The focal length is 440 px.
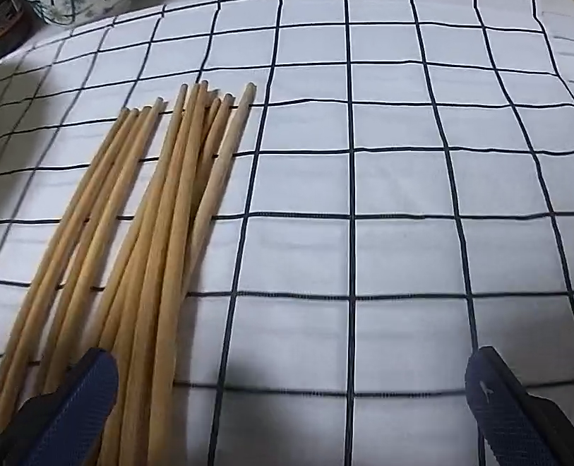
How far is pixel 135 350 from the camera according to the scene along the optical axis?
0.521ft

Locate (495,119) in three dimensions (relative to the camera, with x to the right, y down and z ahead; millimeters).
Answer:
(113, -62, 212)

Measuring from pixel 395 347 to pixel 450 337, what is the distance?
0.022 meters

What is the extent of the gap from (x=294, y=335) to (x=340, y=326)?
1.8 cm

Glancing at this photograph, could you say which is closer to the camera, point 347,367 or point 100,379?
point 100,379

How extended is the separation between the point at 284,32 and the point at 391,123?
0.110 m

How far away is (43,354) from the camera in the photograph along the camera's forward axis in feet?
0.534

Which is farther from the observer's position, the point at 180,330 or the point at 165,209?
the point at 165,209

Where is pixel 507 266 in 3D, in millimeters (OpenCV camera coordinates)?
(92, 14, 165)

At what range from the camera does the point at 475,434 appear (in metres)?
0.130

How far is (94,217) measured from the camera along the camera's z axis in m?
0.204

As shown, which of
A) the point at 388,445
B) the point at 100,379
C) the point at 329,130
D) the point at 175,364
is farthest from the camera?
the point at 329,130

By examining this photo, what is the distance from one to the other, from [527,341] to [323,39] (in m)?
0.216

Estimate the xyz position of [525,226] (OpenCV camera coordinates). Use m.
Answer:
(0.106, -0.003, 0.174)

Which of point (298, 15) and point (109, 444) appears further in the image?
point (298, 15)

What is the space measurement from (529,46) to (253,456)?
0.290 meters

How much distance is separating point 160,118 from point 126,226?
3.09 inches

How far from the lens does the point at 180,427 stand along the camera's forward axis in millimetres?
144

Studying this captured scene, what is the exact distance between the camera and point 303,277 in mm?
175

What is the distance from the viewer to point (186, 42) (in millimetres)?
283

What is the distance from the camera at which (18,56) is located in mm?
325

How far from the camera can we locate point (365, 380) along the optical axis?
0.486 feet

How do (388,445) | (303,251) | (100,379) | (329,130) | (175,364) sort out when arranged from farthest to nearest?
1. (329,130)
2. (303,251)
3. (175,364)
4. (388,445)
5. (100,379)
